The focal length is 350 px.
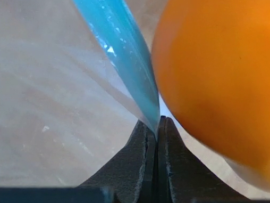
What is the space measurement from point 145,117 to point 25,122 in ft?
0.642

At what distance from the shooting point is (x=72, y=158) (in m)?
0.308

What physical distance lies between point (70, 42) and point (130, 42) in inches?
7.62

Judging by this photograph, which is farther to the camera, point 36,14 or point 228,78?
point 36,14

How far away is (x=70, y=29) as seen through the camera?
0.307 m

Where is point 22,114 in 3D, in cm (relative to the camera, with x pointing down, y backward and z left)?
(1.1, -29.7, 9.4)

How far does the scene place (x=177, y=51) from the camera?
0.352 ft

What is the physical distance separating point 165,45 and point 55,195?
84mm

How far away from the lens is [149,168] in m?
0.094

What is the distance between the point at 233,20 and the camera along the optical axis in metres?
0.093

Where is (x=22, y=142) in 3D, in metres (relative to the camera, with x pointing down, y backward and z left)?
(0.034, -0.297, 0.093)

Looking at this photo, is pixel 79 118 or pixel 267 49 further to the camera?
pixel 79 118

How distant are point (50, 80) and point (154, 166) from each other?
0.221 metres

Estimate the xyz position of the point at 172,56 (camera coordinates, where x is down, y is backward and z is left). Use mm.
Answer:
(-14, -109, -12)

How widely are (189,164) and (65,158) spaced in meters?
0.227

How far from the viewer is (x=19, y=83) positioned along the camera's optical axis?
0.973ft

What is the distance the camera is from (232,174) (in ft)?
1.132

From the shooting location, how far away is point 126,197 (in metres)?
0.072

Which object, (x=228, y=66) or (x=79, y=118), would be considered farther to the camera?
(x=79, y=118)

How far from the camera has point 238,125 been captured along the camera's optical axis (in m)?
0.097

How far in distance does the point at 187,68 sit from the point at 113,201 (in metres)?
0.073
